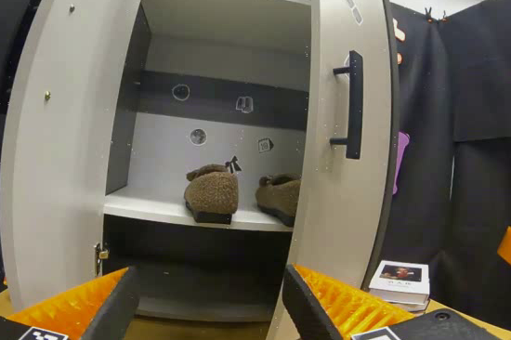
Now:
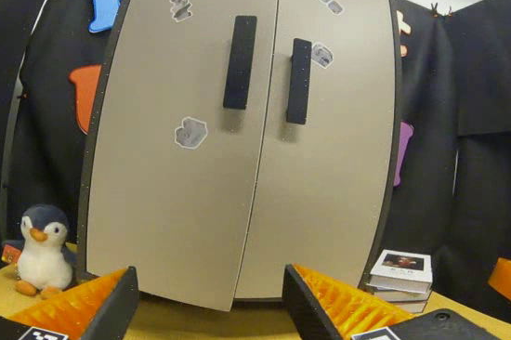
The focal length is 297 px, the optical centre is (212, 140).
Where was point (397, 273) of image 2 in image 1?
[395, 286]
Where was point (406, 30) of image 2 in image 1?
[401, 37]
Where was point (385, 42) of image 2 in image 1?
[380, 49]
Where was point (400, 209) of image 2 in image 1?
[399, 217]
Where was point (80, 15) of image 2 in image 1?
hidden
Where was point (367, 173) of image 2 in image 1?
[367, 188]
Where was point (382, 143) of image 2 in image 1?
[380, 150]
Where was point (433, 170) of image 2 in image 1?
[432, 175]
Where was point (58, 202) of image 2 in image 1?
hidden
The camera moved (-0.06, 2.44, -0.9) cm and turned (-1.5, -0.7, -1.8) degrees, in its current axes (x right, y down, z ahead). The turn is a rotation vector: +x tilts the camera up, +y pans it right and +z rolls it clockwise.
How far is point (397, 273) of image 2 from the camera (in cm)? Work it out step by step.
In image 1: (395, 286)
Lens distortion: too large to triangulate
Depth ≈ 57.8 cm
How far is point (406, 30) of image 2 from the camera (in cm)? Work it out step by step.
In image 1: (401, 37)
Lens distortion: too large to triangulate
Depth ≈ 95.2 cm
